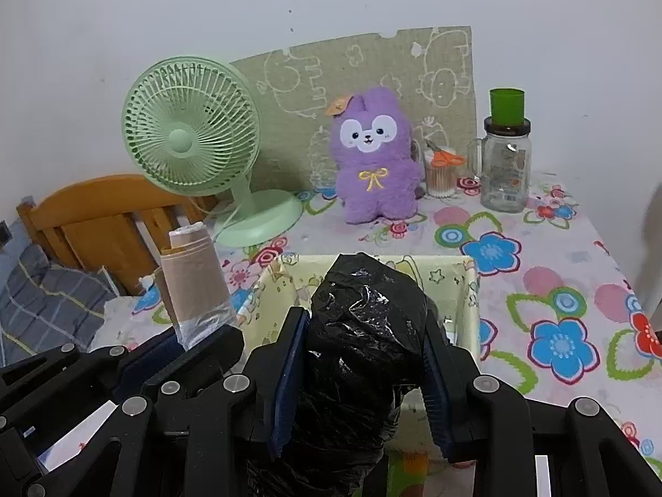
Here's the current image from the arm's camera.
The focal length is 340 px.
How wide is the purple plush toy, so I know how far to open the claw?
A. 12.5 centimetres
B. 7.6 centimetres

A

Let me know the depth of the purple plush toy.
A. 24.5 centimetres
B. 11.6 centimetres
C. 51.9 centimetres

C

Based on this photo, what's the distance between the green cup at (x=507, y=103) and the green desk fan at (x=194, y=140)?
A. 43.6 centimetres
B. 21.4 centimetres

A

